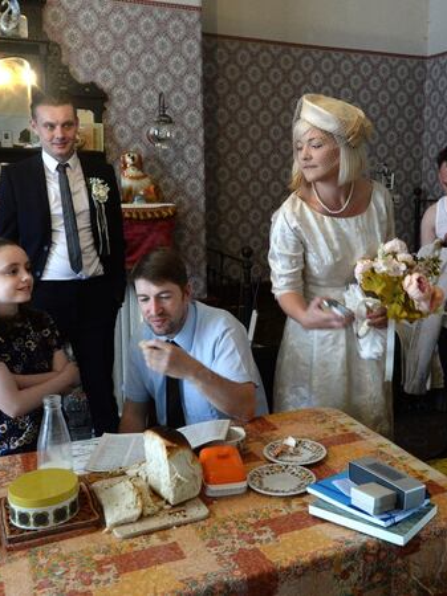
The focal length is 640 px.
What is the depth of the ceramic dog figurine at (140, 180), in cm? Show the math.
Opposite edges: (136, 151), (136, 203)
Real size ≈ 33.0 cm
Size in the image = 203 - 151 = 52 px
Distance from the camera = focal length * real size / size in the image = 640 * 33.0 / 52 = 406.2 cm
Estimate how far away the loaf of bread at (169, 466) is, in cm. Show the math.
Opposite edges: (170, 429), (170, 505)
Real size ≈ 15.8 cm
Size in the image = 505 - 429 = 76 px
Distance from the camera = focal length * real size / size in the image = 640 * 15.8 / 76 = 133.1 cm
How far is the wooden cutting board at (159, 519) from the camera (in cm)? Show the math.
Opposite edges: (117, 537), (206, 506)
Real size ≈ 18.7 cm
Size in the image = sqrt((206 - 117)^2 + (537 - 506)^2) = 94 px
Distance from the camera = focal length * real size / size in the image = 640 * 18.7 / 94 = 127.3 cm
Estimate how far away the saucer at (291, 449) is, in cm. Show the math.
Opposite edges: (263, 447), (327, 455)
Real size ≈ 15.8 cm
Size in the image = sqrt((327 - 263)^2 + (455 - 447)^2) = 64 px
Distance from the camera = focal length * real size / size in the image = 640 * 15.8 / 64 = 158.0 cm
